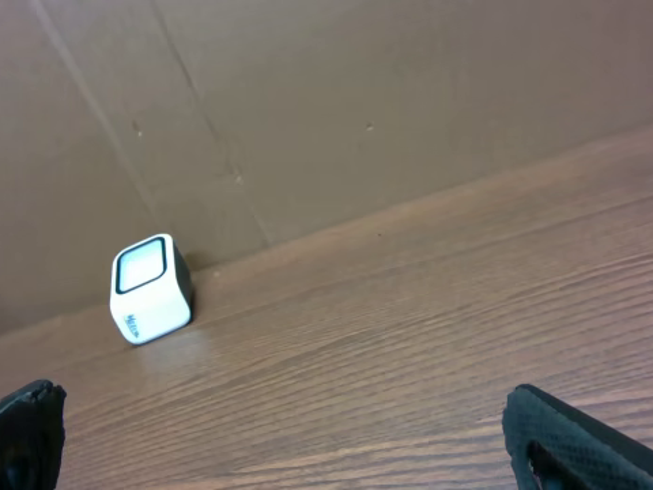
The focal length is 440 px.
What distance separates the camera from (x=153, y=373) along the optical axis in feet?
1.545

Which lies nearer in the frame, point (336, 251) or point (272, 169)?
point (336, 251)

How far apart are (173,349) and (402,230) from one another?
30.7cm

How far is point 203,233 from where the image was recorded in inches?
25.88

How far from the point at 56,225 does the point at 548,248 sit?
674 mm

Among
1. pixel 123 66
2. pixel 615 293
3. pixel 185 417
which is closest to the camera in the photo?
pixel 615 293

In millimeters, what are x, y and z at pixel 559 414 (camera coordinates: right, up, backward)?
(41, -30, -81)

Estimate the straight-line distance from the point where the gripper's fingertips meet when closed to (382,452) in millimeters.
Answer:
229

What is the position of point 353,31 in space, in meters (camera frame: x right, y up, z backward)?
(0.031, 0.251, -0.521)

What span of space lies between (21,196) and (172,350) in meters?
0.379

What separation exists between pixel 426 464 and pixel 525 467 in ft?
0.687

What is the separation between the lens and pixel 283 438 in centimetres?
33.2

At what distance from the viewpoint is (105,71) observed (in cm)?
54.8

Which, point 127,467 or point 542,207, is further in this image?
point 542,207

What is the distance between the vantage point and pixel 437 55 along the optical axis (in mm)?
532

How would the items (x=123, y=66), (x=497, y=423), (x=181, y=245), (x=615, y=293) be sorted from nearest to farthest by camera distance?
(x=497, y=423) < (x=615, y=293) < (x=123, y=66) < (x=181, y=245)

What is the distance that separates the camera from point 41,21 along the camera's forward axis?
0.521 m

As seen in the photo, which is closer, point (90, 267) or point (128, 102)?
point (128, 102)

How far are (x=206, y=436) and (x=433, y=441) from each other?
7.35 inches

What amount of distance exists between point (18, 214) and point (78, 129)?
19.2 centimetres

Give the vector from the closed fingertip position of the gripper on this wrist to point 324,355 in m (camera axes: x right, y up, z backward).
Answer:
(0.005, -0.065, -0.304)

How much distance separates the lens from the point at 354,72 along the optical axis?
0.543 meters

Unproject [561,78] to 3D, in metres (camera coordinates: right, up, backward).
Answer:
(0.278, 0.198, -0.541)

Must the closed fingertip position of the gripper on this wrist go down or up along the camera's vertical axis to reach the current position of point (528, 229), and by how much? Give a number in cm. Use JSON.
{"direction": "up", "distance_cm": 5.0}

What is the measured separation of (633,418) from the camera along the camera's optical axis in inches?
10.26

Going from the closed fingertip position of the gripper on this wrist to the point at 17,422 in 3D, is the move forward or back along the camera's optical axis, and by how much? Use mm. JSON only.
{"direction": "back", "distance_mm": 20}

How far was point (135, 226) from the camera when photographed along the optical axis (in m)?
0.657
